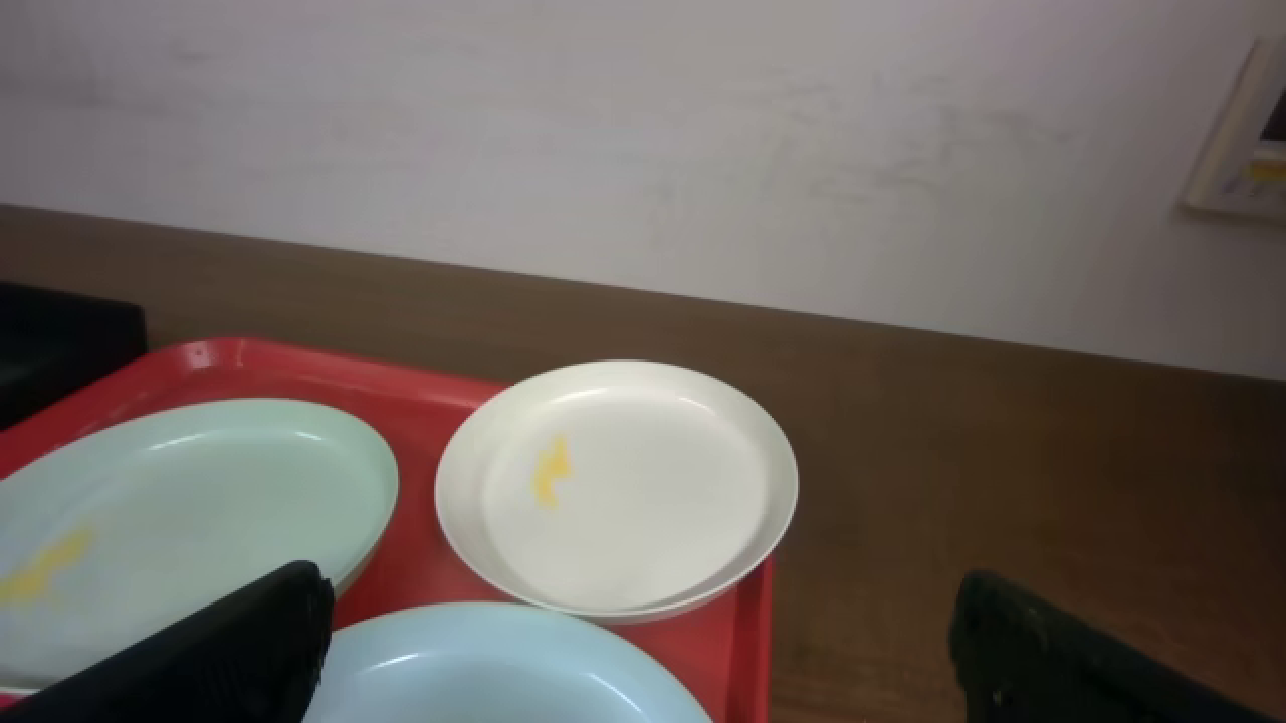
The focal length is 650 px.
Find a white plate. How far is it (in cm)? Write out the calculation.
Pixel: (617, 483)
Opposite edges: (437, 492), (796, 492)
Size in pixels = 796 - 437 = 359 px
Real size ≈ 18.3 cm
Depth = focal length * real size / size in pixels = 650 * 18.3 / 359 = 33.1 cm
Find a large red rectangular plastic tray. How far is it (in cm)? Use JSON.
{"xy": [708, 643], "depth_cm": 28.3}
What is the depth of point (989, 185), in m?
0.548
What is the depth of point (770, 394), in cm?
48.3
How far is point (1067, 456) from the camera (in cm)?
44.2
